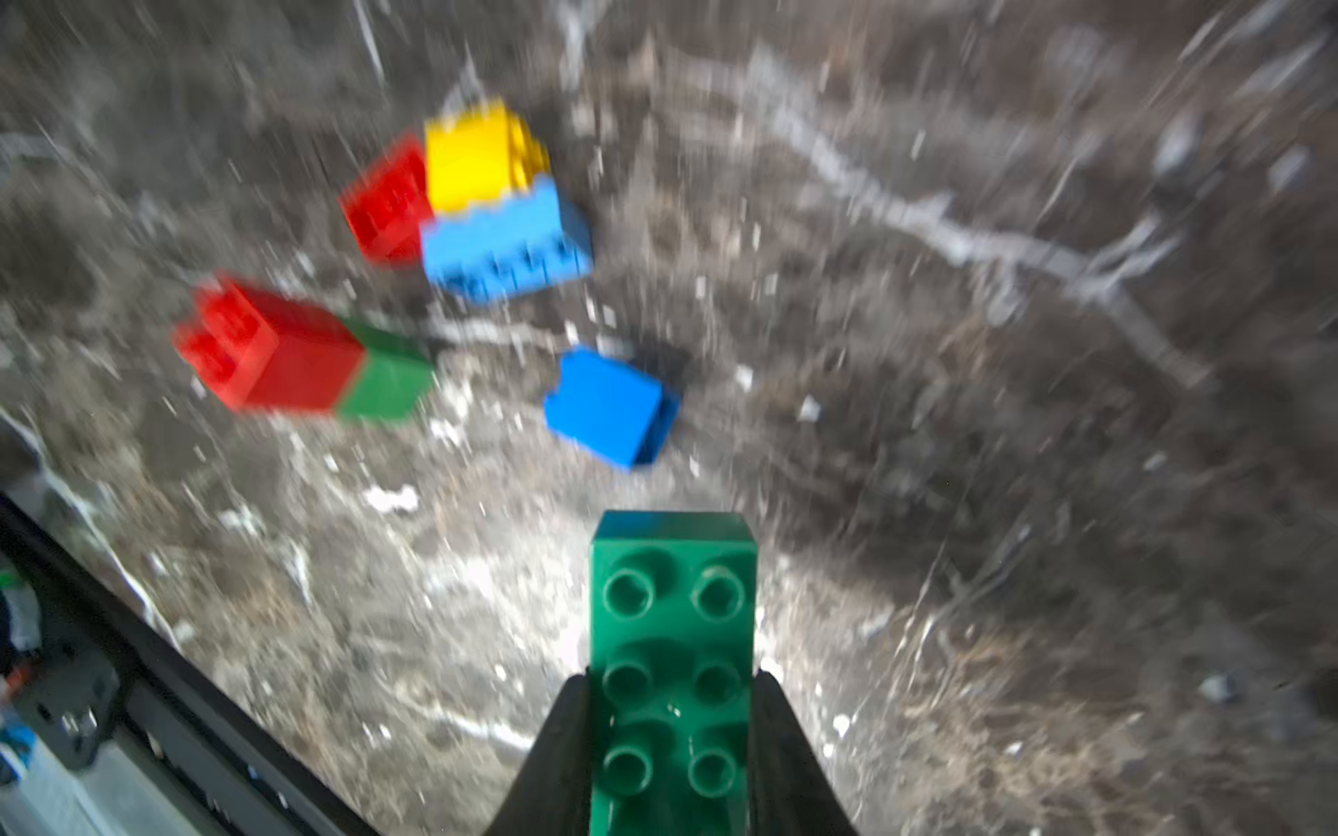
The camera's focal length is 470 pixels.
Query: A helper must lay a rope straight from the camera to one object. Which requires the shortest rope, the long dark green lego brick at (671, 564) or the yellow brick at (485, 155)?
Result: the long dark green lego brick
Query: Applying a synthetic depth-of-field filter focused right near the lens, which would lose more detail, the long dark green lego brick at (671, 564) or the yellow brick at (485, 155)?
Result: the yellow brick
